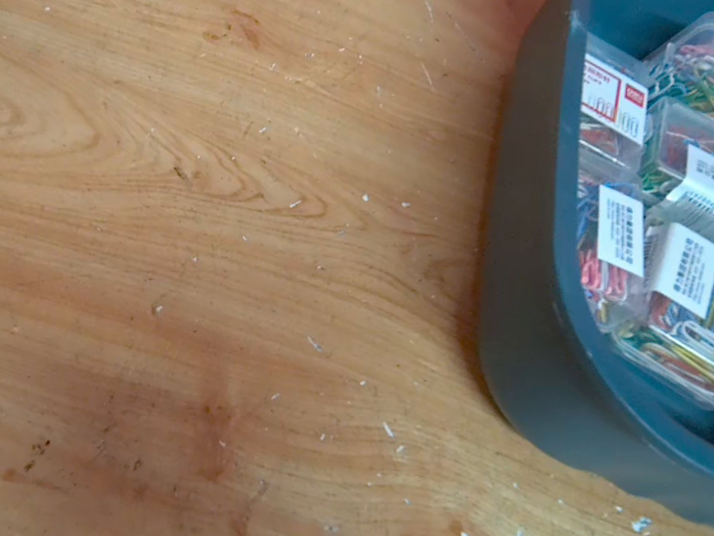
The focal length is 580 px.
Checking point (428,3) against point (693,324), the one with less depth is point (693,324).
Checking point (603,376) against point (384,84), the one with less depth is point (603,376).
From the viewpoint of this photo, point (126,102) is twenty-three centimetres away.
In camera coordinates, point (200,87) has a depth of twenty-five centimetres.
